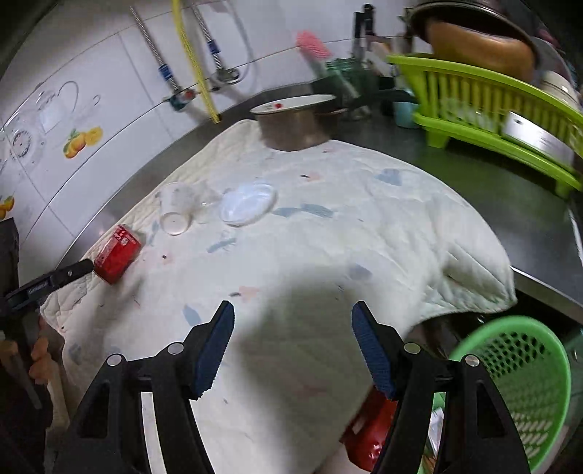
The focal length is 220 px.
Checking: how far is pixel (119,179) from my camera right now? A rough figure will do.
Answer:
38 cm
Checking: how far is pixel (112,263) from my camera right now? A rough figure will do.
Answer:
32 cm
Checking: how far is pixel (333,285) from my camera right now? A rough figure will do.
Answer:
22 cm
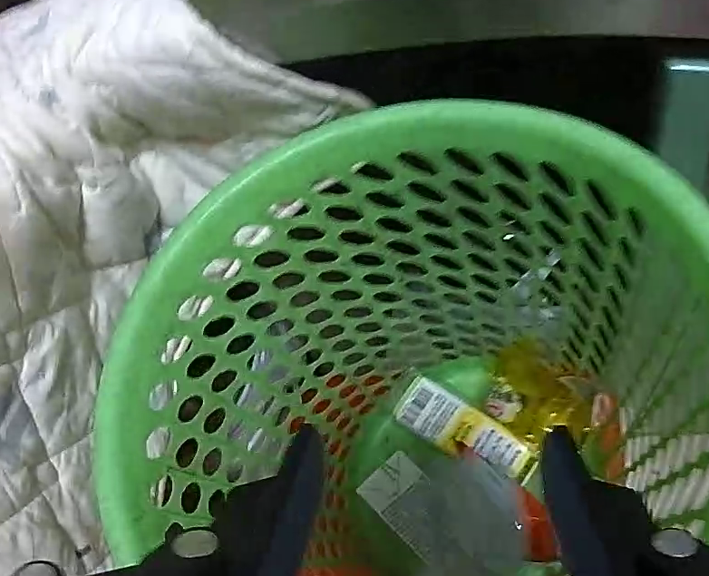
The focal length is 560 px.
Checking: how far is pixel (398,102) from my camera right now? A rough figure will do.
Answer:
30 cm
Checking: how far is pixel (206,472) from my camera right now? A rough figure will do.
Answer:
27 cm
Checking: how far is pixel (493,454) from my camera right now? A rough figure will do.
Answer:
35 cm
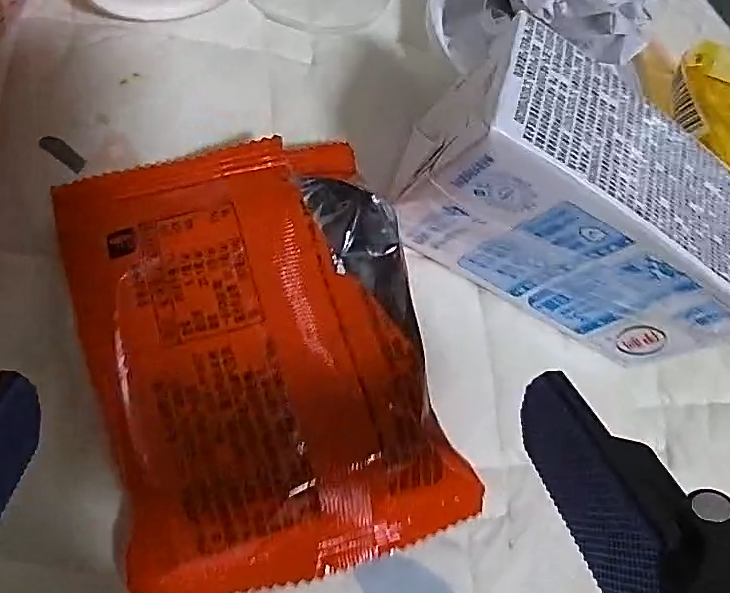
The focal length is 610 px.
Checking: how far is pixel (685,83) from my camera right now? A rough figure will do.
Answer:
23 cm
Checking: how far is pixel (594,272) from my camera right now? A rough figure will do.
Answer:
16 cm
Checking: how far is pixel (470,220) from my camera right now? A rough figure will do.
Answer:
15 cm
